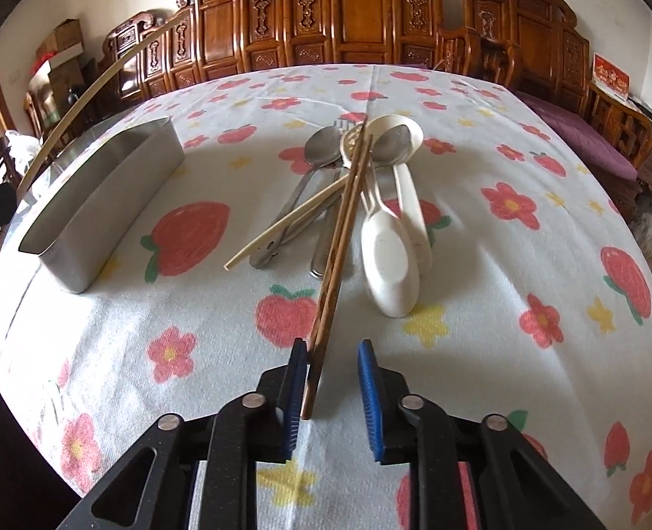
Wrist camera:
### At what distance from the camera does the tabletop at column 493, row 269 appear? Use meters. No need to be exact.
Estimated at 0.15 meters.

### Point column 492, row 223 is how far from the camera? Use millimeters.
I'd estimate 178 millimeters.

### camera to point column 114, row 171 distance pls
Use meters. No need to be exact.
The camera is 0.18 meters from point column 114, row 171.

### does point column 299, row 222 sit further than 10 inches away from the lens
No

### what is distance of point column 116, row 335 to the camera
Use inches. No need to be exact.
Its depth is about 6 inches.

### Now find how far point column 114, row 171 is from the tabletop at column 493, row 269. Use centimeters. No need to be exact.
They're about 30 centimeters apart.

